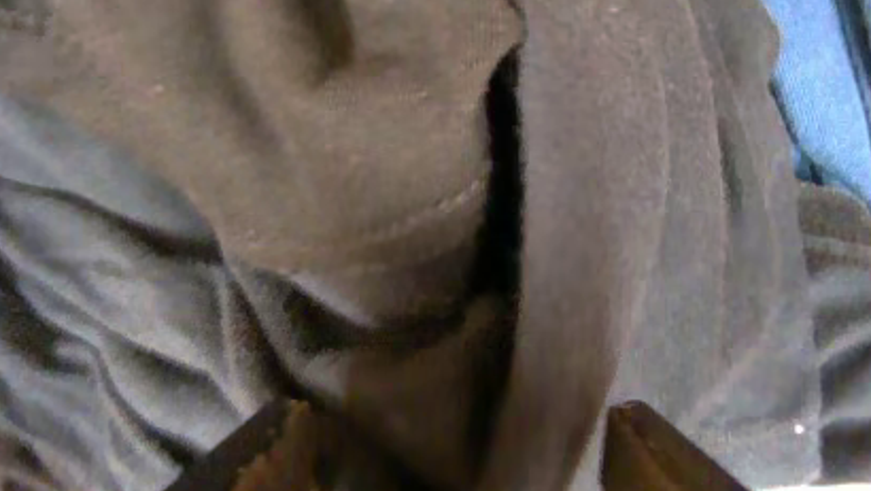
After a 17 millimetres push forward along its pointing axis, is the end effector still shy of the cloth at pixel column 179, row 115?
yes
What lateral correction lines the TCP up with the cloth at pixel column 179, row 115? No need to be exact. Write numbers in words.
forty-two millimetres to the left
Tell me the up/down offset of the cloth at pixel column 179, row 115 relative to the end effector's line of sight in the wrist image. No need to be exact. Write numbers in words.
thirty-seven millimetres up
